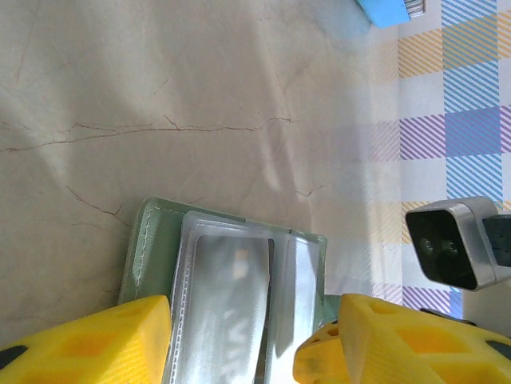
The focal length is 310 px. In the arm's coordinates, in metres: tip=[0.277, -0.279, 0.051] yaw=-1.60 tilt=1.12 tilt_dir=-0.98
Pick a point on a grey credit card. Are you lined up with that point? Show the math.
Grey credit card: at (231, 296)
Spot straight below the gripper: (190, 301)
Gap right in the picture ≈ 0.023 m
Gap up in the picture ≈ -0.002 m
Picture right, in the arm's axes = (cos(yaw), sin(yaw)) = (cos(-1.60), sin(-1.60)) = (-0.029, -1.000)
Picture up, in the arm's axes = (-sin(yaw), cos(yaw)) = (1.000, -0.029)
Move = gap right × picture right + gap up × picture up = 0.023 × (-0.029, -1.000) + (-0.002) × (1.000, -0.029) = (-0.003, -0.023) m
New position = tip + move = (0.277, -0.279) + (-0.003, -0.023) = (0.274, -0.302) m
Distance to move = √((-0.003)² + (-0.023)²) = 0.023 m
Lined up (within 0.02 m)? 0.023 ≥ 0.02, so no
